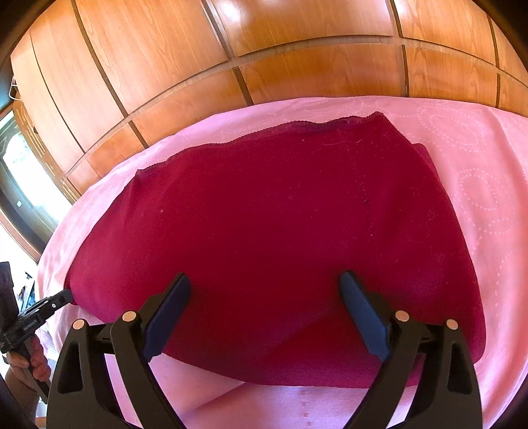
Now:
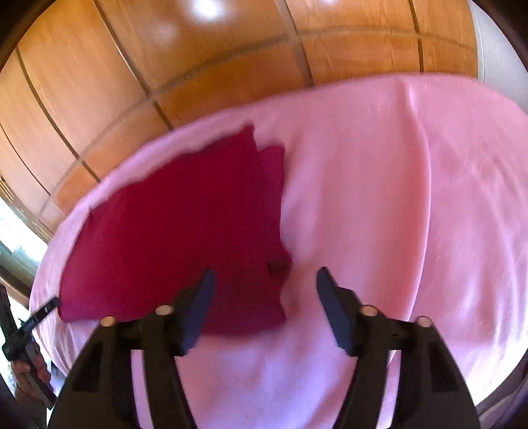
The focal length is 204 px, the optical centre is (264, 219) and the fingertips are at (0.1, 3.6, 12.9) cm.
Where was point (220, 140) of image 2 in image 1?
[348, 120]
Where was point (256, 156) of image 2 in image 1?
[411, 148]
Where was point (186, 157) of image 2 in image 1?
[302, 129]
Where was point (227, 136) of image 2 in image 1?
[356, 118]
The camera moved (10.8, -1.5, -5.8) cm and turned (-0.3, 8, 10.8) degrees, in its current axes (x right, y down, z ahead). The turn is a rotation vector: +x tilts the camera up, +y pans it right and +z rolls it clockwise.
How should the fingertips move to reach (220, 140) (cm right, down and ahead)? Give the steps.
Match in image 1: (348, 120)
Lens distortion: too large to triangulate
Depth ~ 27.9 cm
Right of the camera ~ -6.3 cm
Down from the camera ~ -11.7 cm
Offset = (right, down, depth) - fingertips = (-6.3, -11.7, 27.9) - (0.1, 3.6, 12.9) = (-6.4, -15.3, 15.0) cm
Is that point where the fingertips would close? no
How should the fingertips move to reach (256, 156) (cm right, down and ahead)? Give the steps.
Match in image 1: (411, 148)
Lens distortion: too large to triangulate
Depth ~ 23.2 cm
Right of the camera ~ -0.9 cm
Down from the camera ~ -7.4 cm
Offset = (right, down, depth) - fingertips = (-0.9, -7.4, 23.2) - (0.1, 3.6, 12.9) = (-1.0, -11.0, 10.3) cm
Is that point where the fingertips would close? no
